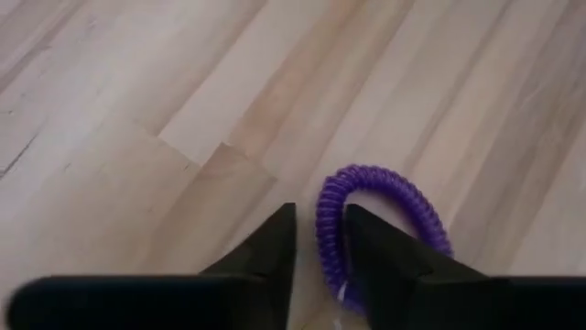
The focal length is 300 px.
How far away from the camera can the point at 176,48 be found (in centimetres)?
12.2

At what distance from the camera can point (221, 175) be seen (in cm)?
11.0

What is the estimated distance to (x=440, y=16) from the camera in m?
0.129

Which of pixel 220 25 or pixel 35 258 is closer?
pixel 35 258

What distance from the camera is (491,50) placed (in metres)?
0.126

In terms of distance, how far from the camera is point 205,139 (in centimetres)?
11.3

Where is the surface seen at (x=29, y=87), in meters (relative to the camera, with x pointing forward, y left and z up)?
(0.116, 0.105, 0.032)

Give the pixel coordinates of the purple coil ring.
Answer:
(330, 217)

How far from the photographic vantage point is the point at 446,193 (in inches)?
4.37

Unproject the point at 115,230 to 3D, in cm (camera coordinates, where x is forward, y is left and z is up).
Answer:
(10.5, 6.4, -2.2)

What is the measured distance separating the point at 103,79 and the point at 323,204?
10.0 cm

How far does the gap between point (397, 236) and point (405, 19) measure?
0.325 feet

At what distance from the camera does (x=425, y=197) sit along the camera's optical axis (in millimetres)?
105

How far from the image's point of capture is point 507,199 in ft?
0.364

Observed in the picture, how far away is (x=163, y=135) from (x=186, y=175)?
0.73 inches

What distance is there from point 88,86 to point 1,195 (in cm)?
5.0

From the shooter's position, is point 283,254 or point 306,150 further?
point 306,150

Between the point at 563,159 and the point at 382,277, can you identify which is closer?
the point at 382,277
